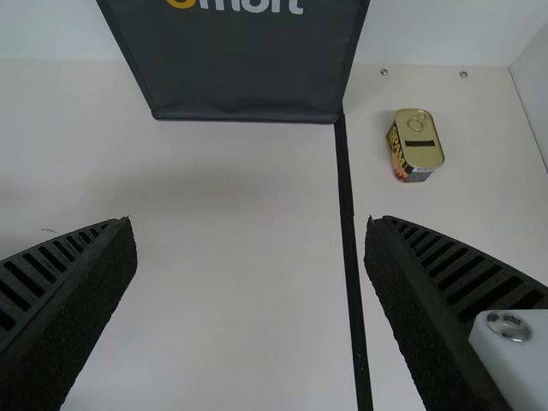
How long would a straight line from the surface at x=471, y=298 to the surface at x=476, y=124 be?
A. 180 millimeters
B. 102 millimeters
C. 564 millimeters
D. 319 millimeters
C.
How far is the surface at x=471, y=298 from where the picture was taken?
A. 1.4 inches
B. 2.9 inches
B.
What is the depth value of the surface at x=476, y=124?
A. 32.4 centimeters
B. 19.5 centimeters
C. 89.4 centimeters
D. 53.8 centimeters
D.
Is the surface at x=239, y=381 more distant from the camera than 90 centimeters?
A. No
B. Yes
A.
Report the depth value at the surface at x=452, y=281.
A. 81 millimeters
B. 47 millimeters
A.
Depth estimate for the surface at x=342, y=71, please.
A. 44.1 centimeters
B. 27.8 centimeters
A.
